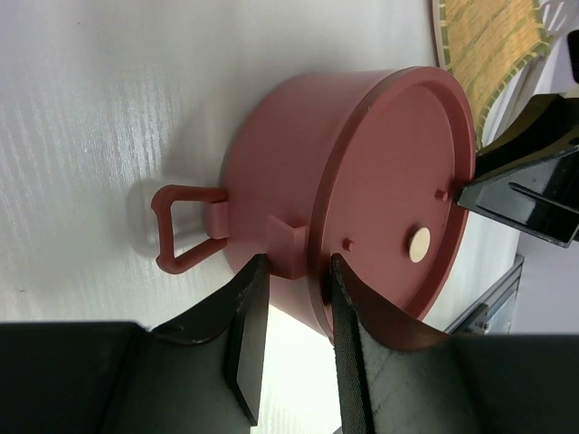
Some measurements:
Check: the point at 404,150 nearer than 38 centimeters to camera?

yes

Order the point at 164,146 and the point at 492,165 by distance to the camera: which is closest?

the point at 164,146

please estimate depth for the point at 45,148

12.1 centimeters

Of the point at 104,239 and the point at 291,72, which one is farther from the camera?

the point at 291,72

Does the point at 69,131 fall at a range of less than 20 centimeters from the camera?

yes

